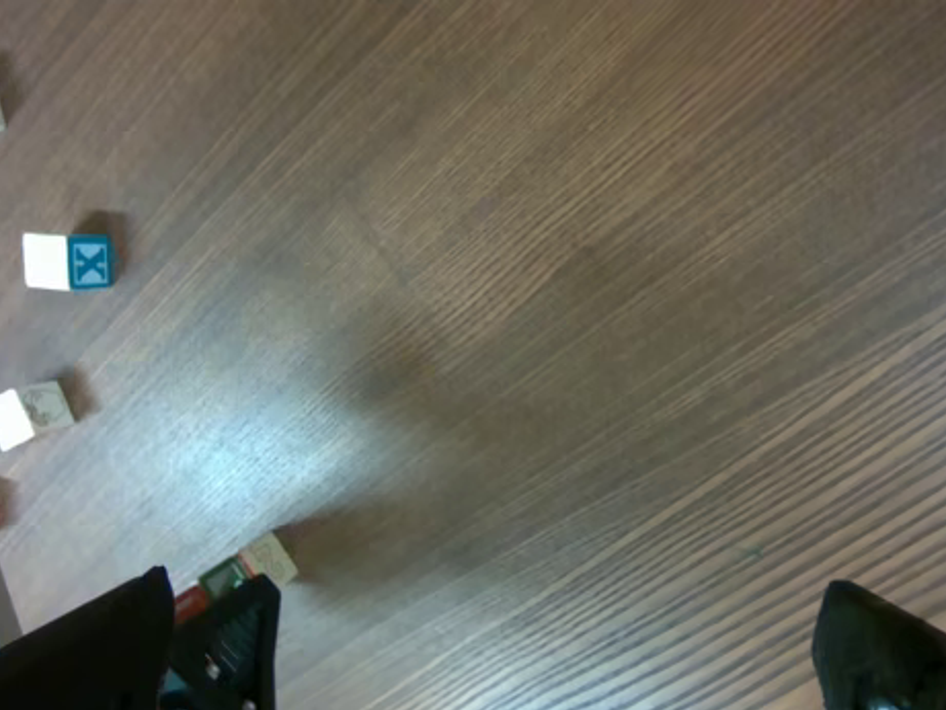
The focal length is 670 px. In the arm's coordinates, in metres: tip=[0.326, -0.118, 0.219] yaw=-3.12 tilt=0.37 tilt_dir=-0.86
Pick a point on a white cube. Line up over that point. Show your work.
White cube: at (29, 411)
Spot straight below the gripper: (614, 374)
Gap right in the picture ≈ -0.337 m
Gap up in the picture ≈ -0.033 m
Picture right, in the arm's axes = (cos(yaw), sin(yaw)) = (cos(-3.12), sin(-3.12)) = (-1.000, -0.022)
Picture up, in the arm's axes = (-sin(yaw), cos(yaw)) = (0.022, -1.000)
Move = gap right * picture right + gap up * picture up = -0.337 * (-1.000, -0.022) + (-0.033) * (0.022, -1.000) = (0.336, 0.040) m
New position = tip + move = (0.326, -0.118) + (0.336, 0.040) = (0.662, -0.078) m
Distance to move = sqrt(0.336^2 + 0.040^2) = 0.338 m
Lined up before the move (within 0.02 m)? 0.338 >= 0.02, so no
